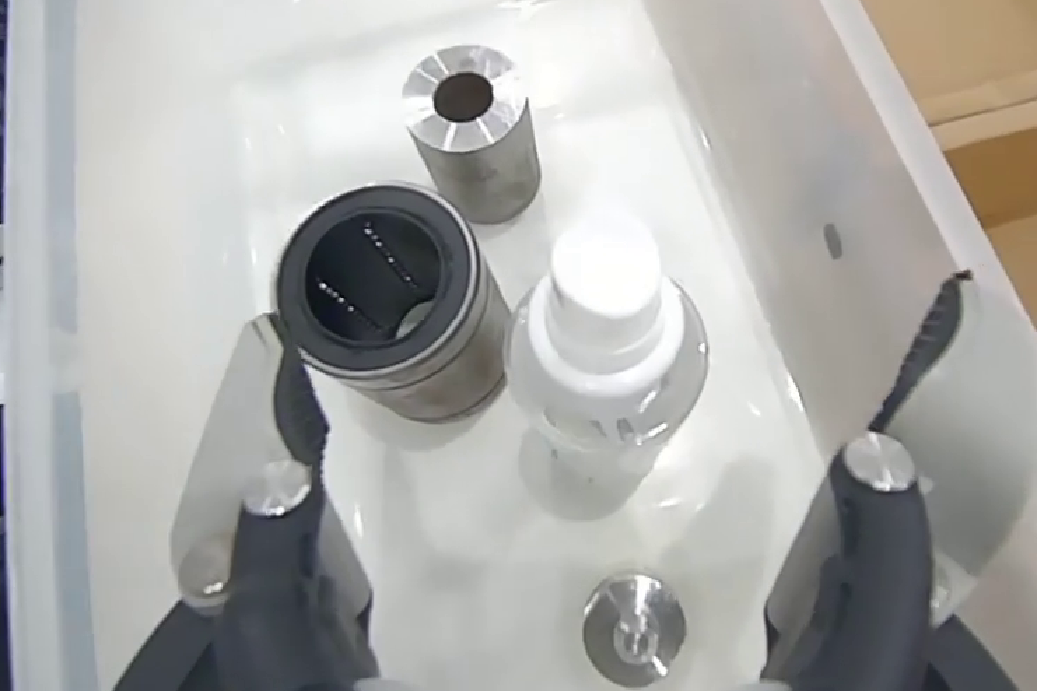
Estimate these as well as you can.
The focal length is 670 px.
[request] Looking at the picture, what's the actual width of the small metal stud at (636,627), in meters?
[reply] Approximately 0.024 meters.
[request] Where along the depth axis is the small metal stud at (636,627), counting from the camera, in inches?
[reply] Approximately 6.1 inches.
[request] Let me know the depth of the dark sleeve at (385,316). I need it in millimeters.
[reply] Approximately 211 millimeters.
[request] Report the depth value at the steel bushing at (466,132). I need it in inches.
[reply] Approximately 7.6 inches.
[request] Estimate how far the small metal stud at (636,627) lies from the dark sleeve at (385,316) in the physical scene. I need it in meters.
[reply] Approximately 0.119 meters.
